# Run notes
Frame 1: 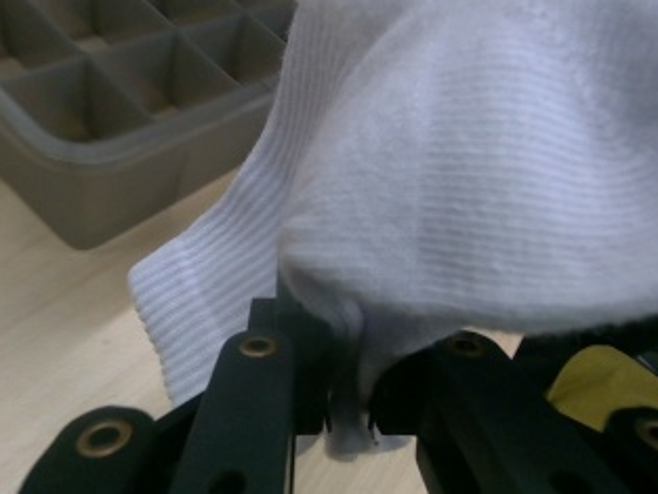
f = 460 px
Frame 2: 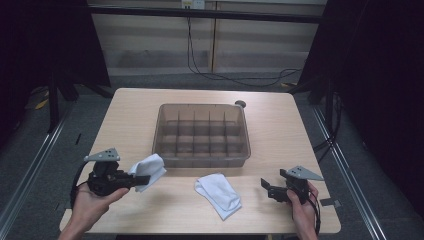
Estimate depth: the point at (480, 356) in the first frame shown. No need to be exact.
about 3 inches

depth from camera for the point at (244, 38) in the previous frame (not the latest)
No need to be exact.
about 12 inches

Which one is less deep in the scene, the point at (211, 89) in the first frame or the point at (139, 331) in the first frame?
the point at (139, 331) in the first frame

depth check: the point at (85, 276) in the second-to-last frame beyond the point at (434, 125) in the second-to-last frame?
yes

